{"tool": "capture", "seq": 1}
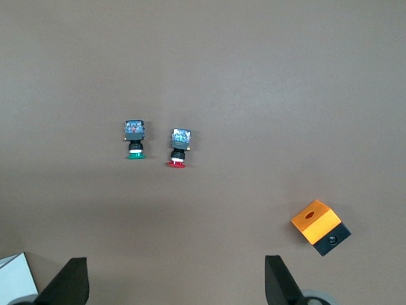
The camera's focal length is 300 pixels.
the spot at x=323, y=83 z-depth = 62.0 cm.
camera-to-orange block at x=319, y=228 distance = 57.2 cm.
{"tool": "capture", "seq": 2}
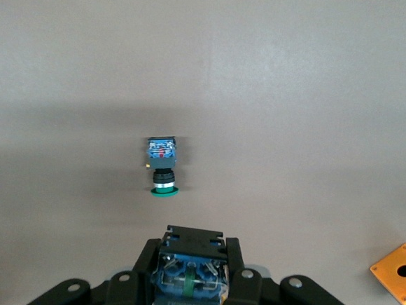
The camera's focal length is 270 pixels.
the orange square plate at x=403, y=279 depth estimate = 37.8 cm.
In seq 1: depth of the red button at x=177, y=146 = 60.5 cm.
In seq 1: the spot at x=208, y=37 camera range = 61.1 cm.
